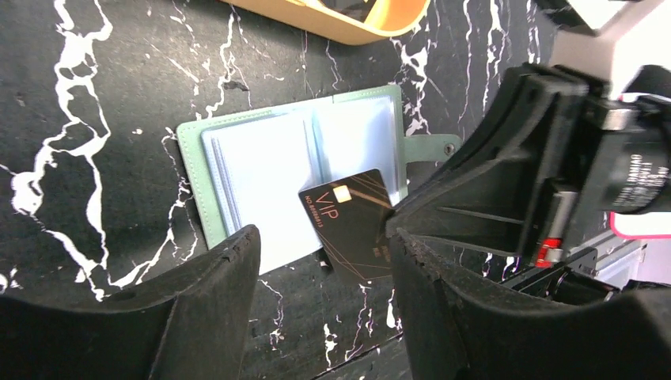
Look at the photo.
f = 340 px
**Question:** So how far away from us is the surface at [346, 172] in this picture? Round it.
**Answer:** 9 inches.

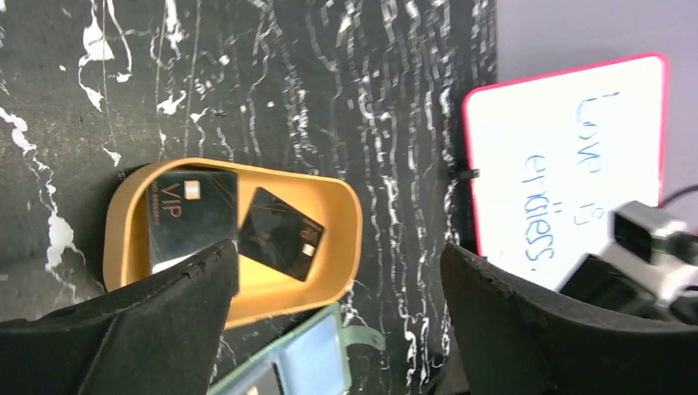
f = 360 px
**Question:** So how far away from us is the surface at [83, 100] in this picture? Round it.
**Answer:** 8 inches.

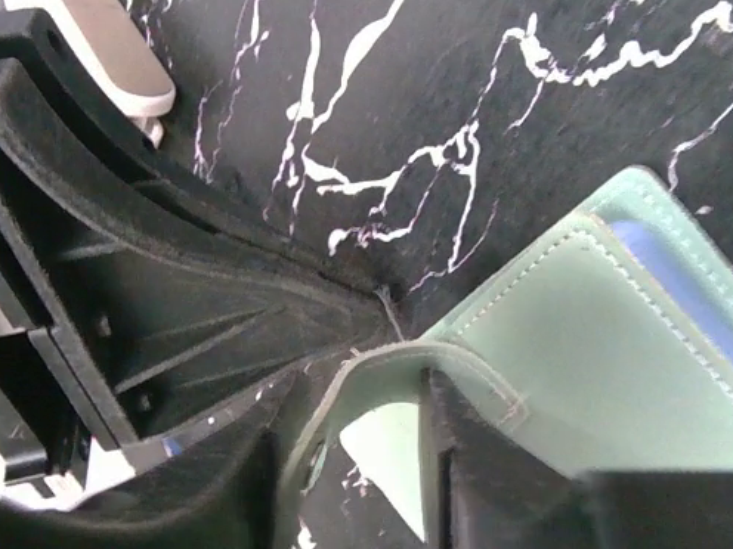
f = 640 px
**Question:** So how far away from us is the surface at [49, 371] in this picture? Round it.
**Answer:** 6 inches.

